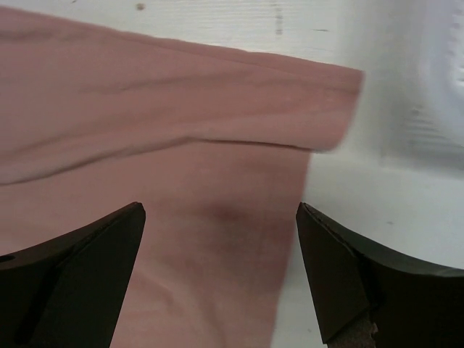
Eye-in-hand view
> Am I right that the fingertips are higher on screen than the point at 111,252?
Yes.
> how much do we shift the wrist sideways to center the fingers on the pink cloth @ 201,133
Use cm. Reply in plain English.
In the left-right direction, the pink cloth @ 201,133 is displaced from the claw by 1.9 centimeters left.
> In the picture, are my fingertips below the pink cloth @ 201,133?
Yes.
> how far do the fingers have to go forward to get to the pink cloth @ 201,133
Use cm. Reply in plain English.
Along the gripper's pointing direction, the pink cloth @ 201,133 lies ahead of the fingertips by 9.5 centimeters.
